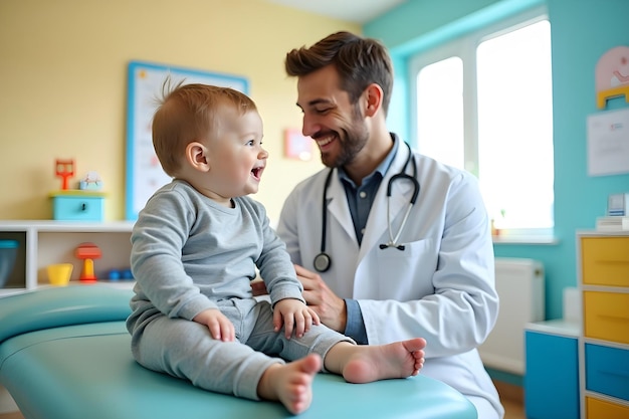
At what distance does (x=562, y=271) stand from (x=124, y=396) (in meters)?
2.58

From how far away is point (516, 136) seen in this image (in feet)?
10.7

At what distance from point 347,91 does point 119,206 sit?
2.14 meters

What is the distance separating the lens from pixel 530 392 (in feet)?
8.24

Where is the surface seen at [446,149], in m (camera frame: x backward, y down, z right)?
(-3.81, -0.43, 0.94)

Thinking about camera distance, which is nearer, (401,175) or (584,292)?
(401,175)

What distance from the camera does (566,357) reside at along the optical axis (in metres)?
2.33

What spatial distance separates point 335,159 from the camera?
5.17 ft

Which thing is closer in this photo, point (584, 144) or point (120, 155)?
point (584, 144)

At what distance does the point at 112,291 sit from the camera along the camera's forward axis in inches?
62.9

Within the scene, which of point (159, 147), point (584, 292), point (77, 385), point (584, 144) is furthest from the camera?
point (584, 144)

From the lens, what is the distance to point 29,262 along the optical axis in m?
2.73

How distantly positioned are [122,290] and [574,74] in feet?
8.00

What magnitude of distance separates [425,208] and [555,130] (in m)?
1.81

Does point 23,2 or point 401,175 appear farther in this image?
point 23,2

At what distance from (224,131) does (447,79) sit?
3.13 m

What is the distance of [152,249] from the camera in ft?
2.84

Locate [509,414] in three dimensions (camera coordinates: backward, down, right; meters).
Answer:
(-2.68, 1.03, 0.98)

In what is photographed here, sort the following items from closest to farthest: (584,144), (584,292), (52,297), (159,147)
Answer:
(159,147) → (52,297) → (584,292) → (584,144)

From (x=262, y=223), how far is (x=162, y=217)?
0.25 meters

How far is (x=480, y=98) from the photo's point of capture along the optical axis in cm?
355

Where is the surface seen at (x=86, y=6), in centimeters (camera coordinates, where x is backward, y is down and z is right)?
(-320, -122, -136)

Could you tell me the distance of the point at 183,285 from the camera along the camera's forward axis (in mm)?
837
